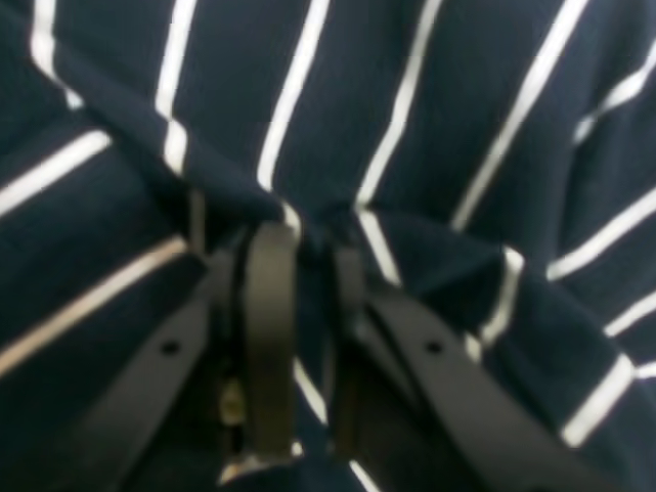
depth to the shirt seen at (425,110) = 11.8 centimeters.
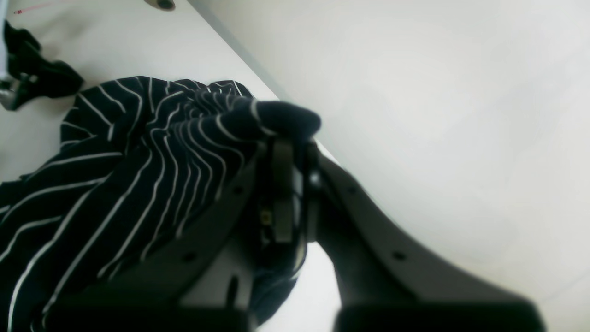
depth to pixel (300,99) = 74.8 centimeters.
